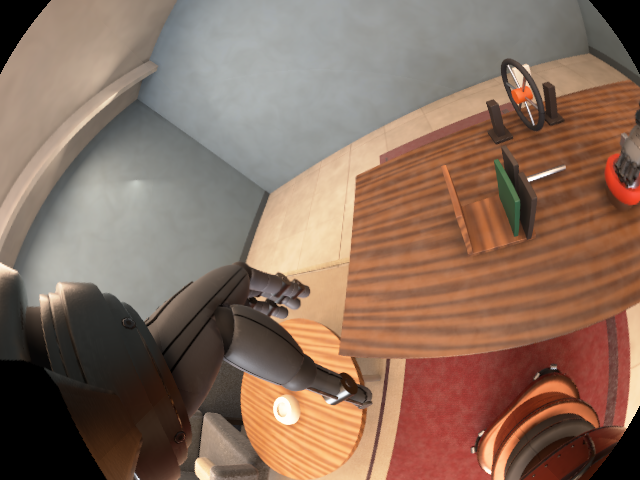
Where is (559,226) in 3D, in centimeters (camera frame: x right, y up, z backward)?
(53.5, 3.0, -27.0)

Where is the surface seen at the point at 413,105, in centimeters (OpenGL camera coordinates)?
(114.9, 165.3, -214.4)

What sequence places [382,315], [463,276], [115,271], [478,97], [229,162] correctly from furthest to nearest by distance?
[229,162] > [115,271] > [478,97] > [382,315] > [463,276]

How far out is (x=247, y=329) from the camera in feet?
0.230

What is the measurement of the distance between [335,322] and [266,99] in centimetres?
272.0

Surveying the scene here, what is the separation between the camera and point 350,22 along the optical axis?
4.643 feet

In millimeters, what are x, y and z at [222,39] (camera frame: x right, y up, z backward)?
(-1158, 2381, -1603)

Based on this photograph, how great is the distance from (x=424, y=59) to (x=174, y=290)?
4094 mm

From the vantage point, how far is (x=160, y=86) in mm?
2064

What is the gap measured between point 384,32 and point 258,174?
116.80 inches

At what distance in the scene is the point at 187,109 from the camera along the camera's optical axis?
2.482 meters

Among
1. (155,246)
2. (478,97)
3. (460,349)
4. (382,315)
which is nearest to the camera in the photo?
(460,349)

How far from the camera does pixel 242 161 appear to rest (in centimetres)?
338.5

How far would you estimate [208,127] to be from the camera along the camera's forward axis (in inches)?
109.95

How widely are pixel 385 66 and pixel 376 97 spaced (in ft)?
1.408

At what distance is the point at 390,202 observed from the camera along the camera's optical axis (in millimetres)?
686

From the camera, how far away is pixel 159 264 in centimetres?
226.6

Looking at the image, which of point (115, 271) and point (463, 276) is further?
point (115, 271)

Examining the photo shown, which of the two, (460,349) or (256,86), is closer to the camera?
(460,349)

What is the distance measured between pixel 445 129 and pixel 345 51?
1361mm

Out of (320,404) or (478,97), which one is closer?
(320,404)

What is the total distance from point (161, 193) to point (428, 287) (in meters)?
3.290

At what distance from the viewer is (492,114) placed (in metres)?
0.409
